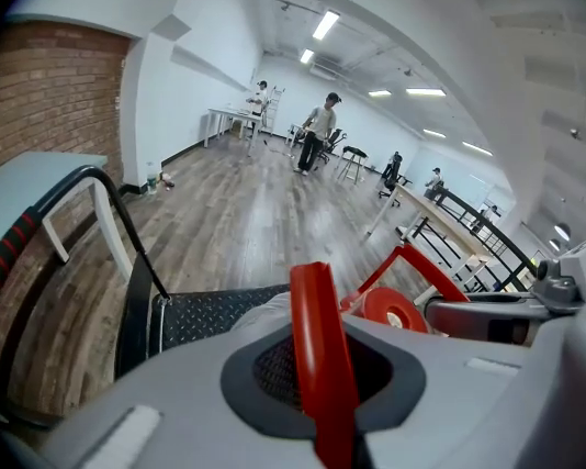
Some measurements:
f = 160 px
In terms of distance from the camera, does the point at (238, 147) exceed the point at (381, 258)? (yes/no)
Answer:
yes
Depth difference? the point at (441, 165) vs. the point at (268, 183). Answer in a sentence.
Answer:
It's 2.27m deeper.
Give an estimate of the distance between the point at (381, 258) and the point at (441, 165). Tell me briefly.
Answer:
Close to 6.18m.
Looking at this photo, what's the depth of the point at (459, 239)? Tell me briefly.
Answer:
0.91m.
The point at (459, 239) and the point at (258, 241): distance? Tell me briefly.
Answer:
roughly 1.63m
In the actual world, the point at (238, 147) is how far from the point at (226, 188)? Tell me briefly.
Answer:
Looks like 1.99m.
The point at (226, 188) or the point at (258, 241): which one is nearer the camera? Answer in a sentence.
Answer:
The point at (258, 241) is nearer the lens.
